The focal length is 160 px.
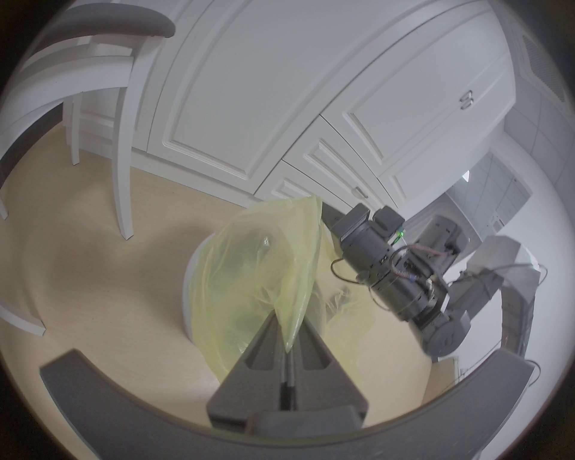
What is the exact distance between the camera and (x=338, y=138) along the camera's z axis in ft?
1.45

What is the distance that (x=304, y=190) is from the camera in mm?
607

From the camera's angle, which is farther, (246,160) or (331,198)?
(331,198)

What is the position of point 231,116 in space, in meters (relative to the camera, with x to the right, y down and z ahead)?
(-0.149, -0.306, 0.344)

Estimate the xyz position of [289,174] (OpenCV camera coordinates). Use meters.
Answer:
(0.009, -0.200, 0.534)

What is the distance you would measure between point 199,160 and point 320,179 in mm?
432

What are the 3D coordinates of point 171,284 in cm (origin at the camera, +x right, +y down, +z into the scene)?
(-27.9, 12.8, 30.9)

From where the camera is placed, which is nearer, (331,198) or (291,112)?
(291,112)

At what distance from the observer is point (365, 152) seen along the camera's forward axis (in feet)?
1.64

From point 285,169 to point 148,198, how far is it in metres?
0.46

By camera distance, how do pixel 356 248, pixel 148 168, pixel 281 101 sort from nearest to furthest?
pixel 356 248
pixel 281 101
pixel 148 168

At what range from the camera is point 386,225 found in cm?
18.3

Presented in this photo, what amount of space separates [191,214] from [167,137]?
25.1cm

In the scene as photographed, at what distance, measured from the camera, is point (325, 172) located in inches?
21.51

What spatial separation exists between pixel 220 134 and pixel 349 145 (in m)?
0.42

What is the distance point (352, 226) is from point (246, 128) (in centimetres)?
40.0

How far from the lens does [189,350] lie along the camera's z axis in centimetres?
25.0

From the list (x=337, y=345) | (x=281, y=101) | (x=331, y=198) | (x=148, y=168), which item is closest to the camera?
(x=281, y=101)

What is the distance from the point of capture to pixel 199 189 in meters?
0.52

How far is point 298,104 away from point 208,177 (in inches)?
14.63

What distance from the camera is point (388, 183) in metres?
0.64

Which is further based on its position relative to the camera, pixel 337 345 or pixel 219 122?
pixel 337 345

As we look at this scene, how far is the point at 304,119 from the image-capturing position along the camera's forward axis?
0.38m
